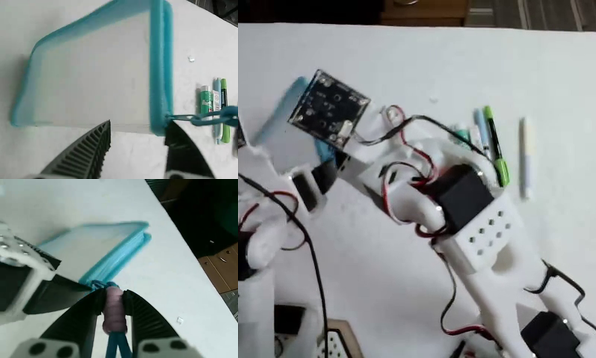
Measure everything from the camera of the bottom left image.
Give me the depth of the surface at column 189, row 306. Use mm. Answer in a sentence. In this image, the depth of the surface at column 189, row 306 is roughly 428 mm.
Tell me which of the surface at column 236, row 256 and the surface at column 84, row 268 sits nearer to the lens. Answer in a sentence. Checking the surface at column 236, row 256 against the surface at column 84, row 268, the one with less depth is the surface at column 84, row 268.
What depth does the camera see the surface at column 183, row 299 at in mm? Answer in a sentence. The surface at column 183, row 299 is at a depth of 432 mm.
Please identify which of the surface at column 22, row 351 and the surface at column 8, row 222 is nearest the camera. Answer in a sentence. Of the surface at column 22, row 351 and the surface at column 8, row 222, the camera is closer to the surface at column 22, row 351.
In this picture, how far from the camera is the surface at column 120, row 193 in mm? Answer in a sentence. Looking through the camera, the surface at column 120, row 193 is about 511 mm away.
